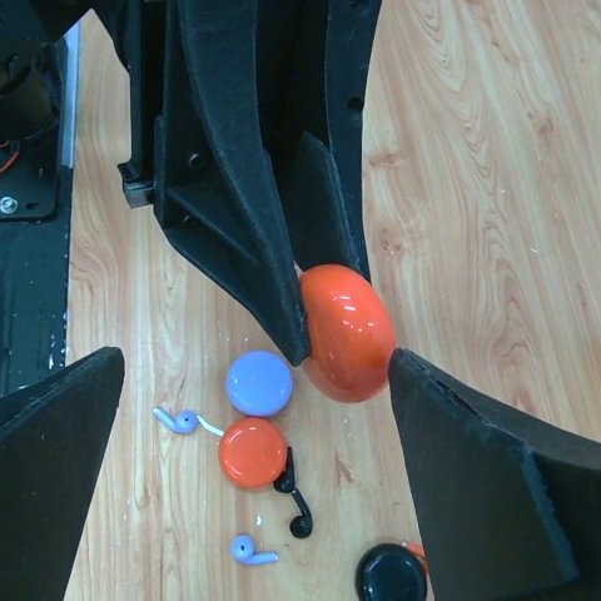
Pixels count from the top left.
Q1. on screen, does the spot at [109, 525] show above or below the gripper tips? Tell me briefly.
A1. The spot at [109, 525] appears below the gripper tips in the camera image.

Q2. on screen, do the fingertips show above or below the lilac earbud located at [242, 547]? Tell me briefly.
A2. In the 2D image, the fingertips are above the lilac earbud located at [242, 547].

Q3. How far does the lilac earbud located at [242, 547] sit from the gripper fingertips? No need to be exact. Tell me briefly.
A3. 24 cm, roughly.

